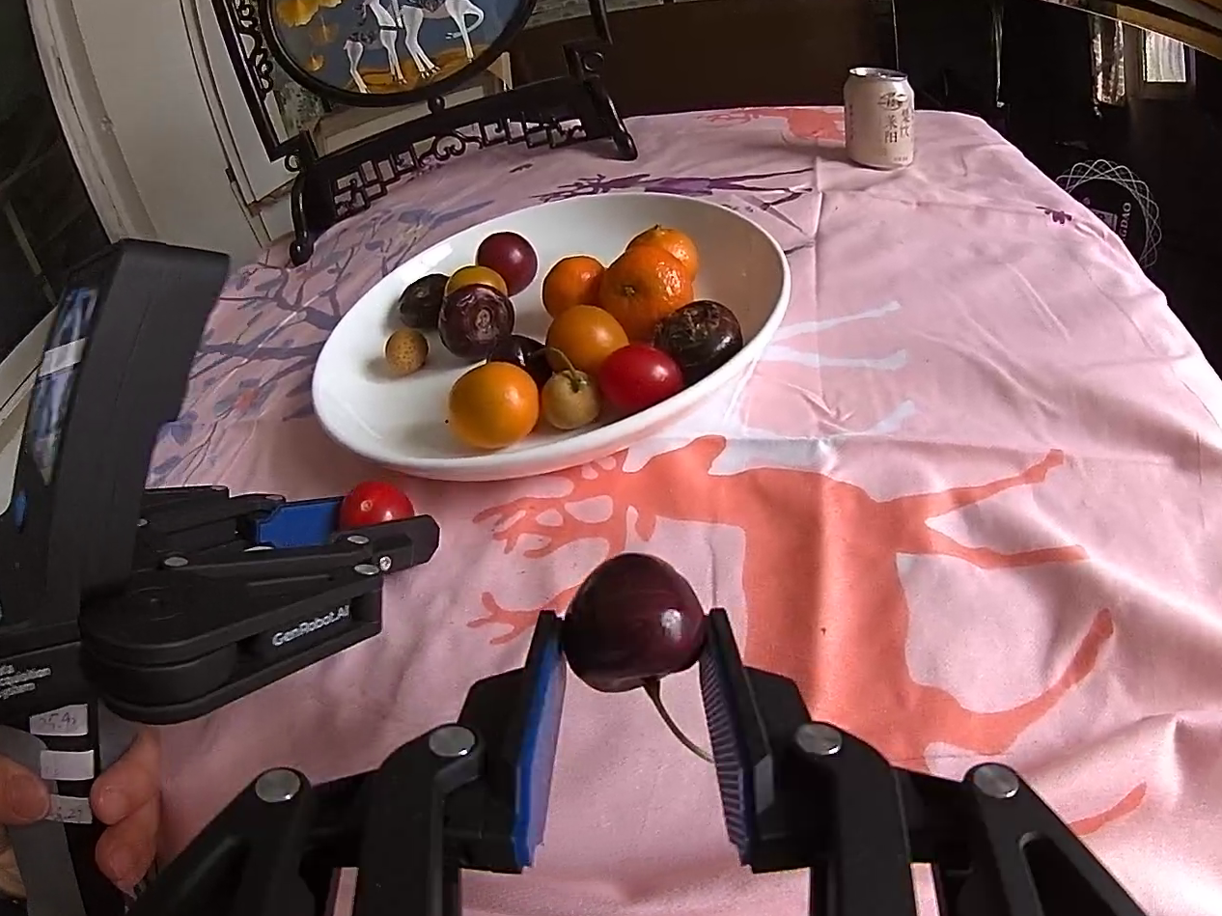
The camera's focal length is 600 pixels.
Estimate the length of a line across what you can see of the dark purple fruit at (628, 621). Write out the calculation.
True size ≈ 2.6 cm
Opposite edges: (601, 562), (657, 681)
Size in pixels = √((657 − 601)² + (681 − 562)²) = 132 px
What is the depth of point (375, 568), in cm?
15.1
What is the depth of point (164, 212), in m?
0.99
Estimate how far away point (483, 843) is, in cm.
6.4
